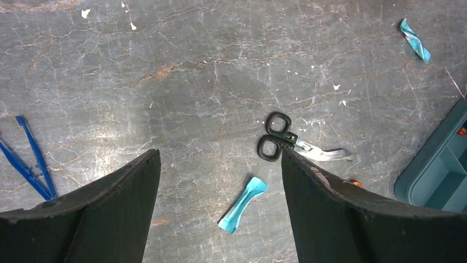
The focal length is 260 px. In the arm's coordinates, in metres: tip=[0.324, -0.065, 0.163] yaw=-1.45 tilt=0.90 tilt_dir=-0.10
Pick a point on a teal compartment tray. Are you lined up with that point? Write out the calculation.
Teal compartment tray: pixel (433, 182)
Where the gripper would land if lowered straight down: (186, 136)
Error right in the picture ≈ 0.397 m
Error up in the picture ≈ -0.082 m
Picture right, in the arm's axes = (cos(yaw), sin(yaw)) = (cos(-1.45), sin(-1.45)) = (0.121, -0.993)
Picture up, in the arm's axes = (-sin(yaw), cos(yaw)) = (0.993, 0.121)
Move = error right × picture right + error up × picture up = 0.397 × (0.121, -0.993) + (-0.082) × (0.993, 0.121) = (-0.033, -0.404) m
Goal = tip + move = (0.324, -0.065) + (-0.033, -0.404) = (0.291, -0.469) m
Length of the move = √((-0.033)² + (-0.404)²) = 0.405 m
Lined up (within 0.02 m)? 0.405 ≥ 0.02, so no
